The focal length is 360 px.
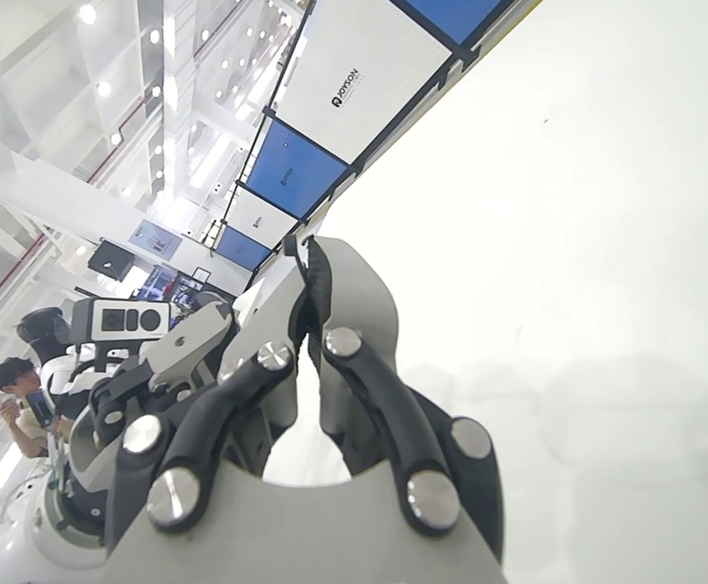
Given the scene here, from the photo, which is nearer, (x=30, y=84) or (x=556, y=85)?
(x=556, y=85)

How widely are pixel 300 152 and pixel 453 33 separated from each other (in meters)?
1.746

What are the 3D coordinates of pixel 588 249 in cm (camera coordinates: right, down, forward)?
(12.5, -2.4, 19.7)

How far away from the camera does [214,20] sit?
18.806 feet

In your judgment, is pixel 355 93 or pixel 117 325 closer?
pixel 117 325

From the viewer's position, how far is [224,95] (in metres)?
5.850

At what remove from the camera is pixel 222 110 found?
5860 mm

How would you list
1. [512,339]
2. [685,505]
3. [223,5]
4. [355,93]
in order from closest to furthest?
[685,505], [512,339], [355,93], [223,5]

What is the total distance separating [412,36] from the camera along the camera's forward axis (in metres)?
2.218

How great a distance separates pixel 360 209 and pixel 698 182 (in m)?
0.448

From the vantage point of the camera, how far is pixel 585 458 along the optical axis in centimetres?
15.5

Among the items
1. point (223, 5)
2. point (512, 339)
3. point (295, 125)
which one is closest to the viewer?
point (512, 339)

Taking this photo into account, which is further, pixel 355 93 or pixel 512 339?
pixel 355 93

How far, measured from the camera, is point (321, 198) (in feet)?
13.335

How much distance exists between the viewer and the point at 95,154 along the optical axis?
17.456 ft

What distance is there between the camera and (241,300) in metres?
2.034

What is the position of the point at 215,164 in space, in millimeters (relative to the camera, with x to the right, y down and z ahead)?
(-2668, -2502, 6083)

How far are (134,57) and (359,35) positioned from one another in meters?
5.199

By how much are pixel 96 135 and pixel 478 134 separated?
726.3cm

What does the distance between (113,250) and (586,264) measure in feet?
22.234

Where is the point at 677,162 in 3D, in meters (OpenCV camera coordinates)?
(0.154, -0.064, 0.178)

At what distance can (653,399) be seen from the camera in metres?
0.146

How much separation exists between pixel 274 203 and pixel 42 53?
3.952 meters
